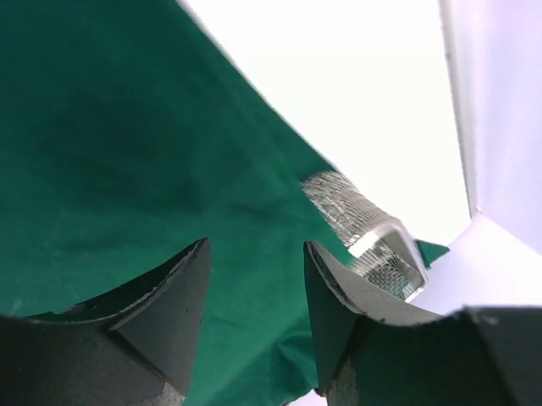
| distance camera to the surface at column 176, row 330 | 97 mm |
| distance camera to the surface at column 88, row 309 | 71 mm |
| distance camera to the surface at column 21, row 47 | 99 mm |
| distance camera to the surface at column 44, row 260 | 151 mm |
| distance camera to the surface at column 190, row 192 | 176 mm |
| distance camera to the surface at column 295, row 125 | 193 mm |
